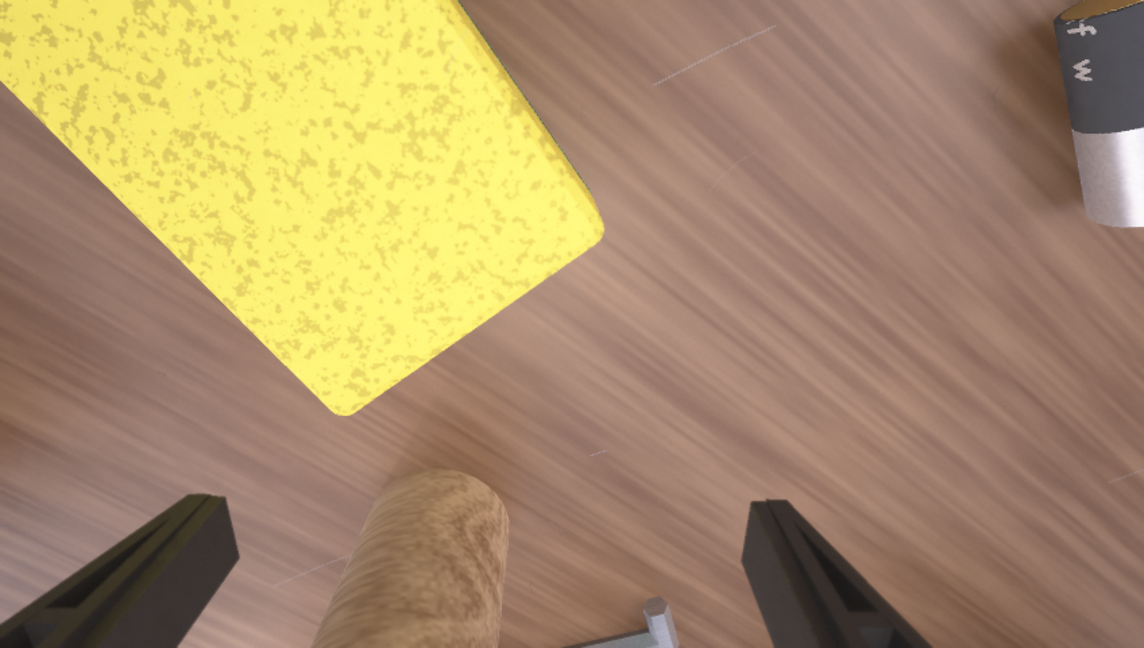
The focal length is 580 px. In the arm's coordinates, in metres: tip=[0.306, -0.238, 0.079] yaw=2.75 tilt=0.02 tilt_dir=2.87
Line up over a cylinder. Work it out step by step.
Cylinder: at (424, 569)
Going straight down, the gripper lands at: (519, 339)
Offset right in the image ≈ -0.021 m
Offset up in the image ≈ -0.043 m
Image right, in the arm's axes = (cos(yaw), sin(yaw)) = (cos(2.75), sin(2.75)) = (-0.924, 0.382)
Image up, in the arm's axes = (-sin(yaw), cos(yaw)) = (-0.382, -0.924)
Move = offset right × image right + offset up × image up = -0.021 × (-0.924, 0.382) + (-0.043) × (-0.382, -0.924) = (0.036, 0.032) m
Target = tip + move = (0.306, -0.238) + (0.036, 0.032) = (0.342, -0.206) m
Distance to move = √(0.036² + 0.032²) = 0.048 m
Already lined up (within 0.02 m)? 0.048 ≥ 0.02, so no
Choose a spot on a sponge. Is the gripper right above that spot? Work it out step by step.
Sponge: at (313, 165)
Going straight down, the gripper lands at: (519, 339)
Offset right in the image ≈ -0.035 m
Offset up in the image ≈ 0.050 m
Image right, in the arm's axes = (cos(yaw), sin(yaw)) = (cos(2.75), sin(2.75)) = (-0.924, 0.382)
Image up, in the arm's axes = (-sin(yaw), cos(yaw)) = (-0.382, -0.924)
Move = offset right × image right + offset up × image up = -0.035 × (-0.924, 0.382) + 0.050 × (-0.382, -0.924) = (0.013, -0.060) m
Target = tip + move = (0.306, -0.238) + (0.013, -0.060) = (0.319, -0.298) m
Distance to move = √(0.013² + (-0.060)²) = 0.061 m
Lined up (within 0.02 m)? 0.061 ≥ 0.02, so no
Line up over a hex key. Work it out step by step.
Hex key: at (646, 636)
Going straight down, the gripper lands at: (519, 339)
Offset right in the image ≈ 0.043 m
Offset up in the image ≈ -0.108 m
Image right, in the arm's axes = (cos(yaw), sin(yaw)) = (cos(2.75), sin(2.75)) = (-0.924, 0.382)
Image up, in the arm's axes = (-sin(yaw), cos(yaw)) = (-0.382, -0.924)
Move = offset right × image right + offset up × image up = 0.043 × (-0.924, 0.382) + (-0.108) × (-0.382, -0.924) = (0.002, 0.116) m
Target = tip + move = (0.306, -0.238) + (0.002, 0.116) = (0.308, -0.122) m
Distance to move = √(0.002² + 0.116²) = 0.116 m
Already lined up (within 0.02 m)? 0.116 ≥ 0.02, so no
